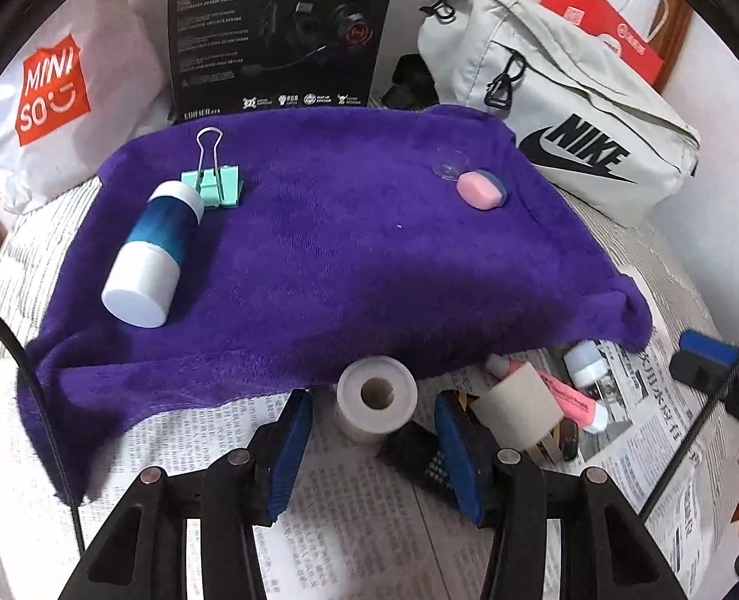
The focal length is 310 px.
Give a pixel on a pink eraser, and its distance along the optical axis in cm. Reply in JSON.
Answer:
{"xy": [477, 190], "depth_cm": 20.6}

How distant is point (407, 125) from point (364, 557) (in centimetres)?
29.3

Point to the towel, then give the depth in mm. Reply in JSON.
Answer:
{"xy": [328, 250], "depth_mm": 171}

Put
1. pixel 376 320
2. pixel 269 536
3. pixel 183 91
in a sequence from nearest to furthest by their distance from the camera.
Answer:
1. pixel 269 536
2. pixel 376 320
3. pixel 183 91

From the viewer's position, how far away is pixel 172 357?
4.80 inches

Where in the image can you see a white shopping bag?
(70, 94)

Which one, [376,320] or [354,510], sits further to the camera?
[376,320]

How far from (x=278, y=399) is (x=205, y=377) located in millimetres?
39

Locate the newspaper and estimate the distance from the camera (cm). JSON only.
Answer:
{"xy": [358, 533], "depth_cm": 9.8}

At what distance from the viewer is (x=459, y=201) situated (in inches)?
8.57

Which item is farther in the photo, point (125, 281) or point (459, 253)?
point (459, 253)

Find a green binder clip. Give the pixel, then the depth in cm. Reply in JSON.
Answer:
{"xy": [217, 182], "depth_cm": 17.0}

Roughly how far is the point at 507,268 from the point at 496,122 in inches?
6.39

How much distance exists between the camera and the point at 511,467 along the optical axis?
6.8cm

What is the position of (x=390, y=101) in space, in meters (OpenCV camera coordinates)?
(0.025, -0.244, 0.323)

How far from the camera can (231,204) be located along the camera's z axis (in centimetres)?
17.8

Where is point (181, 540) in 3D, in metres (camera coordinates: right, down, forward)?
(-0.051, 0.063, 0.052)

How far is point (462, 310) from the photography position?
16.2 centimetres

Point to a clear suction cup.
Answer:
(449, 162)

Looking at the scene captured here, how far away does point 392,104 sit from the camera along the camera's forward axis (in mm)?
323

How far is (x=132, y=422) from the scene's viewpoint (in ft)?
0.34

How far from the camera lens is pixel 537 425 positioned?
98mm

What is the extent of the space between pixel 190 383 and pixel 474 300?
0.15 m
